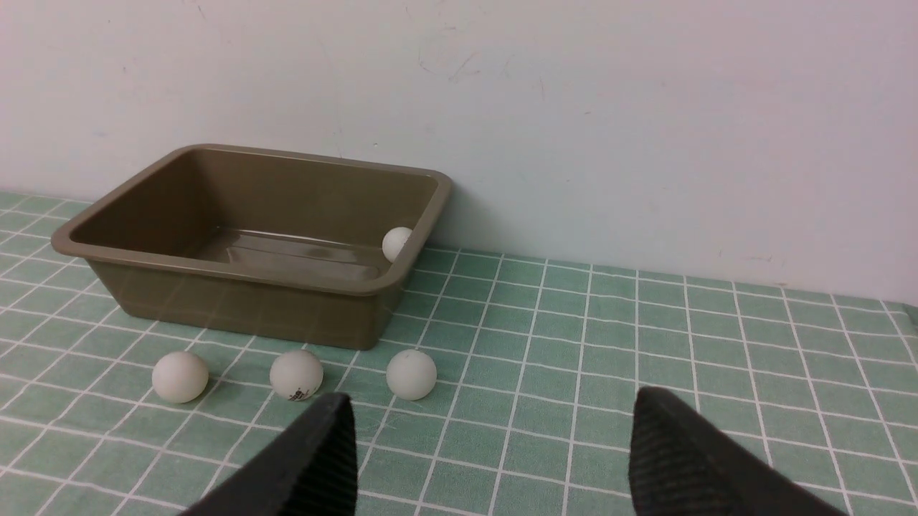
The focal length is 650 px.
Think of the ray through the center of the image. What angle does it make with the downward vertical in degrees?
~58 degrees
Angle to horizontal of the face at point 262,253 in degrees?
~0 degrees
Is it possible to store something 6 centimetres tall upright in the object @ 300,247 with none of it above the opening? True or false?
True
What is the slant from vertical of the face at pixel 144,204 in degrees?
~12 degrees
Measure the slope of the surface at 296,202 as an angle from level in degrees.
~85 degrees
